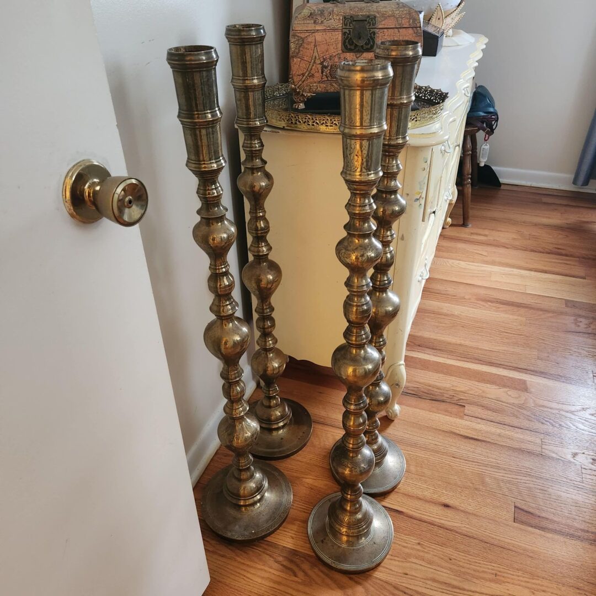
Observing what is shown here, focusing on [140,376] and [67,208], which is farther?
[140,376]

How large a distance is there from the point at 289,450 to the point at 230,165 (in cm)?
73

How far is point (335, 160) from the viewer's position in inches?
44.6

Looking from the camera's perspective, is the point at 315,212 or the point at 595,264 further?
the point at 595,264

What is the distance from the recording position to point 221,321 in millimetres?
944

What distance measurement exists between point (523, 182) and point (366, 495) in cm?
233

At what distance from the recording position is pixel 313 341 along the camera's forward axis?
142 cm

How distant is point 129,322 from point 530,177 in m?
2.79

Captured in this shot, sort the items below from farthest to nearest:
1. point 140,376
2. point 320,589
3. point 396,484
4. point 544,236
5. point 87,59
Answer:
point 544,236 > point 396,484 > point 320,589 > point 140,376 > point 87,59

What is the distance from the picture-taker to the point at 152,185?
921mm

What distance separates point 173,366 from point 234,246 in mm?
375

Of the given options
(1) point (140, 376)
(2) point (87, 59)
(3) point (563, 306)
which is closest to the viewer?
(2) point (87, 59)

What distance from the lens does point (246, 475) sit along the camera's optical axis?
44.2 inches

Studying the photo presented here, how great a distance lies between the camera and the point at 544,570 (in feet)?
3.43

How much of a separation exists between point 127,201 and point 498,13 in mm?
2724

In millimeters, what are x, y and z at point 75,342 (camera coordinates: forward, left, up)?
(535, 236, -48)

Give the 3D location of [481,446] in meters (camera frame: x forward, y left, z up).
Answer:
(1.33, -0.48, -0.39)

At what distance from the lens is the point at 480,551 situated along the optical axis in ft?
3.55

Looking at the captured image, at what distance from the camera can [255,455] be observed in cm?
130

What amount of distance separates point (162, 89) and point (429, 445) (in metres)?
1.05

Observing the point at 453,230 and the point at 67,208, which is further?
the point at 453,230

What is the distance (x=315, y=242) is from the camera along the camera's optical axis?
4.10 feet

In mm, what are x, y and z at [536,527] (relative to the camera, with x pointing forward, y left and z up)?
(1128, -532, -512)
